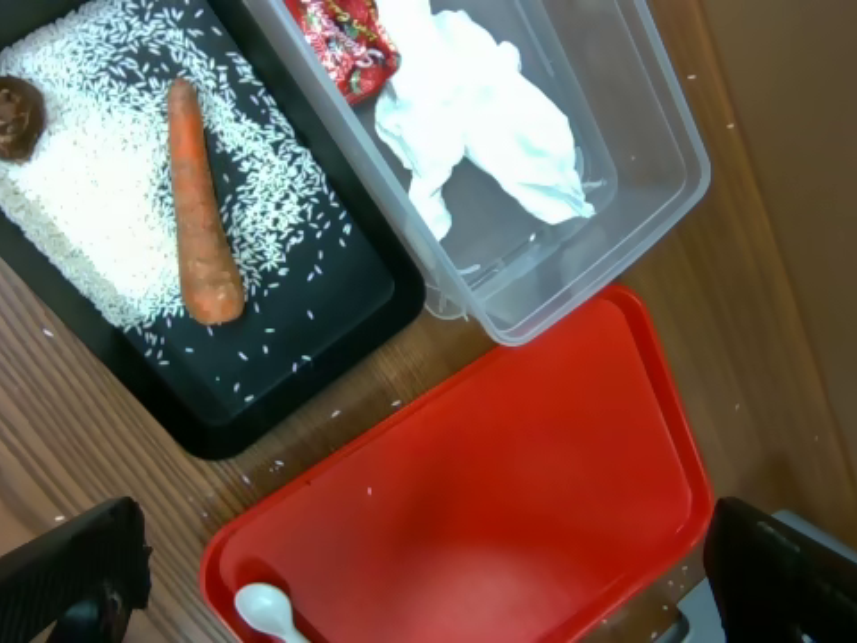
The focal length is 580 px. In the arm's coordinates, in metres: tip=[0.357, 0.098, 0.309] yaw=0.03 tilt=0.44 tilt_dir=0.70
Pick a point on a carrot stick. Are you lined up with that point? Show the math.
Carrot stick: pixel (211, 293)
Where the gripper would land: (266, 288)
Offset right in the picture ≈ -0.034 m
Offset up in the picture ≈ 0.002 m
Picture right, in the arm's axes = (cos(yaw), sin(yaw)) = (cos(0.03), sin(0.03)) = (1.000, 0.030)
Picture up, in the arm's axes = (-sin(yaw), cos(yaw)) = (-0.030, 1.000)
Move = offset right × picture right + offset up × picture up = -0.034 × (1.000, 0.030) + 0.002 × (-0.030, 1.000) = (-0.034, 0.001) m
Goal = tip + move = (0.357, 0.098) + (-0.034, 0.001) = (0.323, 0.099) m
Distance to move = √((-0.034)² + 0.001²) = 0.034 m
Lined up (within 0.02 m)? 0.034 ≥ 0.02, so no
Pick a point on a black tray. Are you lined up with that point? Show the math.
Black tray: pixel (363, 300)
Where the gripper would land: (266, 288)
Offset right in the picture ≈ 0.067 m
Offset up in the picture ≈ -0.011 m
Picture right, in the arm's axes = (cos(yaw), sin(yaw)) = (cos(0.03), sin(0.03)) = (1.000, 0.030)
Picture up, in the arm's axes = (-sin(yaw), cos(yaw)) = (-0.030, 1.000)
Move = offset right × picture right + offset up × picture up = 0.067 × (1.000, 0.030) + (-0.011) × (-0.030, 1.000) = (0.067, -0.009) m
Goal = tip + move = (0.357, 0.098) + (0.067, -0.009) = (0.424, 0.089) m
Distance to move = √(0.067² + (-0.009)²) = 0.068 m
Lined up (within 0.02 m)? 0.068 ≥ 0.02, so no
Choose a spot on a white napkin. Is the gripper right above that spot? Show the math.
White napkin: pixel (461, 108)
Where the gripper would land: (266, 288)
Offset right in the picture ≈ 0.124 m
Offset up in the picture ≈ 0.118 m
Picture right, in the arm's axes = (cos(yaw), sin(yaw)) = (cos(0.03), sin(0.03)) = (1.000, 0.030)
Picture up, in the arm's axes = (-sin(yaw), cos(yaw)) = (-0.030, 1.000)
Move = offset right × picture right + offset up × picture up = 0.124 × (1.000, 0.030) + 0.118 × (-0.030, 1.000) = (0.120, 0.122) m
Goal = tip + move = (0.357, 0.098) + (0.120, 0.122) = (0.477, 0.220) m
Distance to move = √(0.120² + 0.122²) = 0.171 m
Lined up (within 0.02 m)? 0.171 ≥ 0.02, so no
